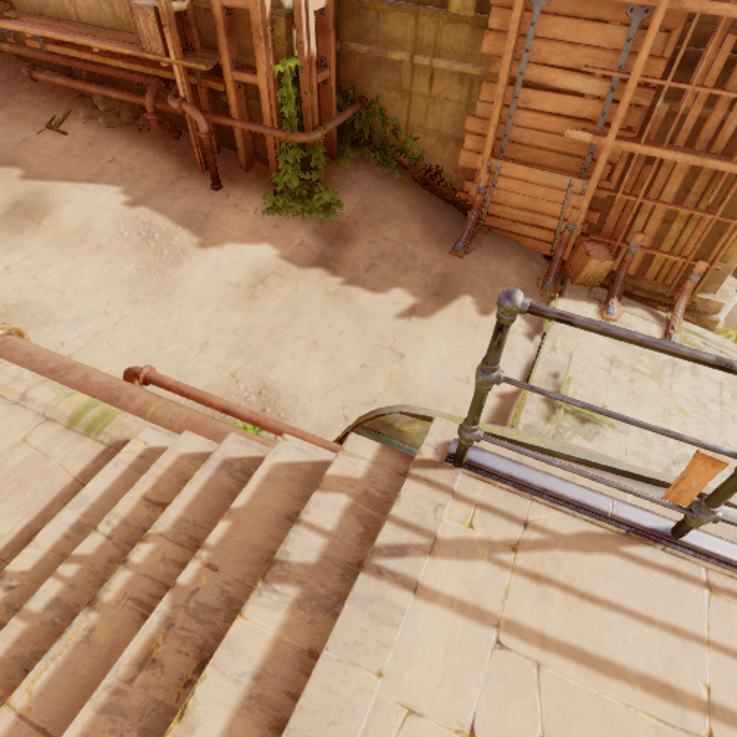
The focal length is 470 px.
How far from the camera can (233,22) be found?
27.1 ft

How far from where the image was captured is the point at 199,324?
768 cm

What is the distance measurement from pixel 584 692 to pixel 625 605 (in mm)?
419

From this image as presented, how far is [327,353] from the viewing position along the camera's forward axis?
749 cm

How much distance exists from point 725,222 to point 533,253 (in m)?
3.33

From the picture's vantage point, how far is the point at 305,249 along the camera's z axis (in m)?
8.94

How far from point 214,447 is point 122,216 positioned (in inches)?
279

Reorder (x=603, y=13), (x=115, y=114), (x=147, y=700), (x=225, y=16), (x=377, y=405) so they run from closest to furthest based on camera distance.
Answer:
(x=147, y=700) < (x=377, y=405) < (x=603, y=13) < (x=225, y=16) < (x=115, y=114)

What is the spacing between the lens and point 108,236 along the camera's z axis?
28.2 ft

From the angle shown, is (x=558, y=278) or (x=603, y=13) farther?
(x=558, y=278)

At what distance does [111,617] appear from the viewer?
2.45 meters

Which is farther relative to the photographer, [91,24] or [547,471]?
[91,24]

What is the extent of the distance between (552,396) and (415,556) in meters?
0.91

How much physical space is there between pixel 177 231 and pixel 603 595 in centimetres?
888

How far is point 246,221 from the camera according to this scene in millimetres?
9128

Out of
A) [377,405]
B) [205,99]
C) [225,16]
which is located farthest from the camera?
[205,99]

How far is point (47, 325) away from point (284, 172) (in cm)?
487

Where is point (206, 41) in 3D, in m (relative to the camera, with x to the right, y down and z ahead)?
(-2.78, -5.59, 8.72)

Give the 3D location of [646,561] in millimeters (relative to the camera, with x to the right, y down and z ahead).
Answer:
(1260, 876, 2027)

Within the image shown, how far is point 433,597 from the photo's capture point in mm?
1897

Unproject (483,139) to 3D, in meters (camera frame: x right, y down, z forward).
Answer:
(2.22, -4.35, 9.36)

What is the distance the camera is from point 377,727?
158 centimetres

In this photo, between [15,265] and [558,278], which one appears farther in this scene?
[558,278]
